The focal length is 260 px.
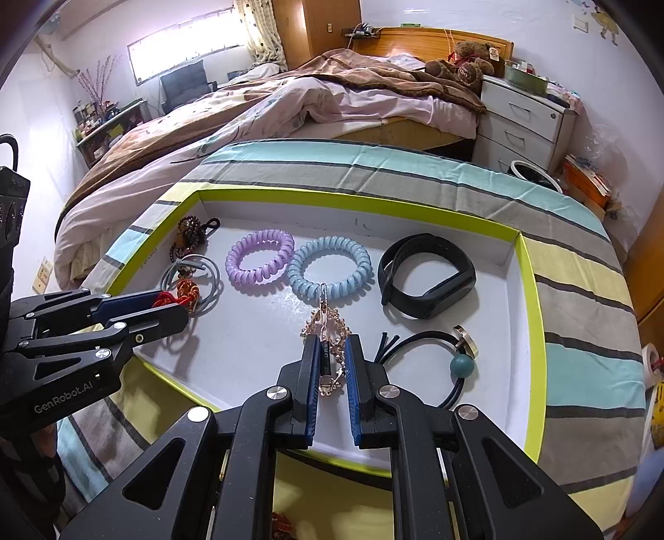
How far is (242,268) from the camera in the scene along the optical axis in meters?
0.18

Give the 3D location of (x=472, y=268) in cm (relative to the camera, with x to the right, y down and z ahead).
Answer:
(8.8, -0.7, 14.1)

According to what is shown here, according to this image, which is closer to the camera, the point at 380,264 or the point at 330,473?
the point at 330,473

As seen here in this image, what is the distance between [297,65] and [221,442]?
2742 mm

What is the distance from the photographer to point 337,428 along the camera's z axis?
111mm

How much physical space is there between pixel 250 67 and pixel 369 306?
2954 mm

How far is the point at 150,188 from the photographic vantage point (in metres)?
0.48

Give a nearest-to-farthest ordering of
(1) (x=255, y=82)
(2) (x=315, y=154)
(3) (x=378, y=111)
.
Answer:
(2) (x=315, y=154), (3) (x=378, y=111), (1) (x=255, y=82)

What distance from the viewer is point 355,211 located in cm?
17.9

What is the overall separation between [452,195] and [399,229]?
0.09 m

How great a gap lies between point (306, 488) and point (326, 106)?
2.756 ft

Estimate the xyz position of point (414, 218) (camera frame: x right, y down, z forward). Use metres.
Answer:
(0.058, -0.042, 0.166)

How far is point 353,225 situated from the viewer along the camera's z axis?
18.6cm

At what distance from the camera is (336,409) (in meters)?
0.12

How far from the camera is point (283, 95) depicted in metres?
0.54

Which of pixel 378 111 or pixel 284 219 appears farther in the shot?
pixel 378 111

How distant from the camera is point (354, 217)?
182mm
